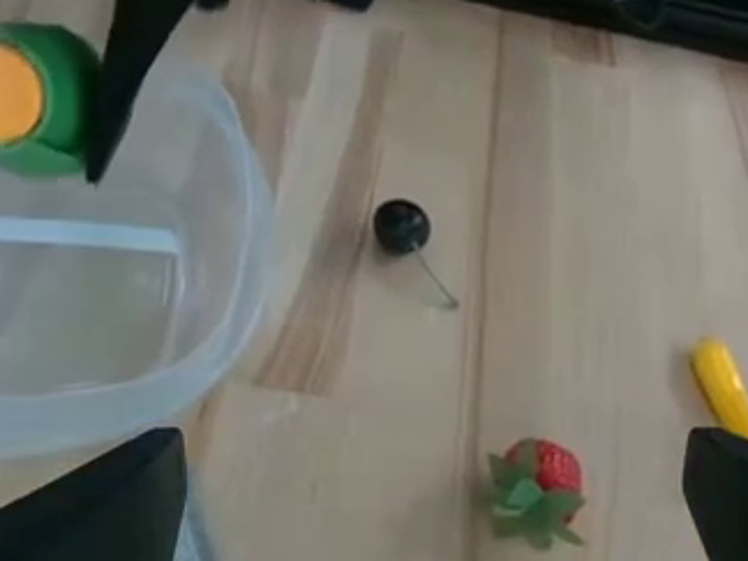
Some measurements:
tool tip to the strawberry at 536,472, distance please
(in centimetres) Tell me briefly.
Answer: About 15.7 cm straight-line.
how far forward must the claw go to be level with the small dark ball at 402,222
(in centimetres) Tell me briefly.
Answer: Still 22.6 cm.
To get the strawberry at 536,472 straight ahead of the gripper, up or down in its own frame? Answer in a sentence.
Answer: Shift down.
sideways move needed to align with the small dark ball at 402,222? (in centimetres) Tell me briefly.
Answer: Roughly 0.5 cm left.
